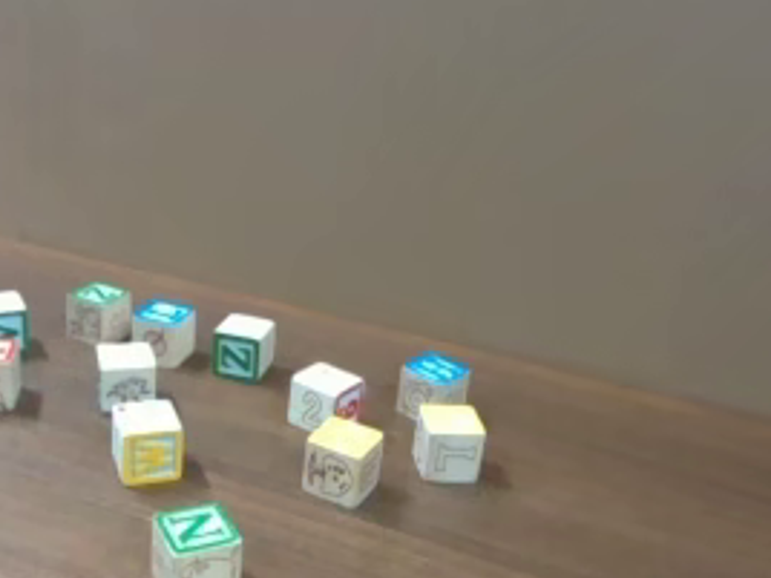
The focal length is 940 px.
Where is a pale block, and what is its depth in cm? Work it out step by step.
Pixel: (447, 435)
Opposite edges: (450, 406), (450, 481)
Span in pixels = 481 - 406 = 75 px
Physical span: about 3.9 cm
Depth = focal length * physical span / span in pixels = 940 * 3.9 / 75 = 48.9 cm
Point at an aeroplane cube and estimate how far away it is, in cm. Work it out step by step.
Pixel: (194, 533)
Opposite edges: (153, 557), (240, 557)
Span in pixels = 240 - 153 = 87 px
Physical span: about 3.5 cm
Depth = focal length * physical span / span in pixels = 940 * 3.5 / 87 = 37.8 cm
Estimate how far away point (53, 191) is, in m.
0.74
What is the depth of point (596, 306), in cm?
60.8
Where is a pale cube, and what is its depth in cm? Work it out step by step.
Pixel: (148, 427)
Opposite edges: (148, 401), (148, 484)
Span in pixels = 484 - 401 = 83 px
Physical span: about 4.1 cm
Depth = focal length * physical span / span in pixels = 940 * 4.1 / 83 = 46.4 cm
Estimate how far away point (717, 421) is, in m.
0.58
